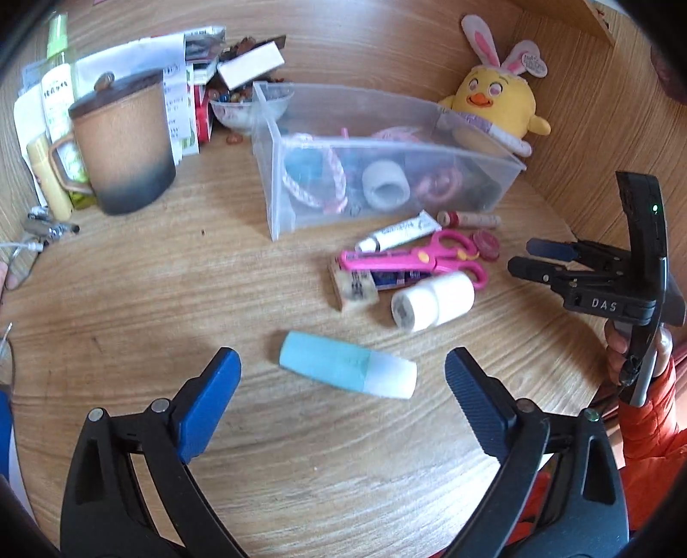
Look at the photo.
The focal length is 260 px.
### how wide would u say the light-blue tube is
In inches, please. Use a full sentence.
The light-blue tube has a width of 0.9 inches.

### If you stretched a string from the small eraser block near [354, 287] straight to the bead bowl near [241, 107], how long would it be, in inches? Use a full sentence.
The small eraser block and the bead bowl are 9.1 inches apart.

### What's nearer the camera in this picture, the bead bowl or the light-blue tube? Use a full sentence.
Comparing the bead bowl with the light-blue tube, the nearer to the camera is the light-blue tube.

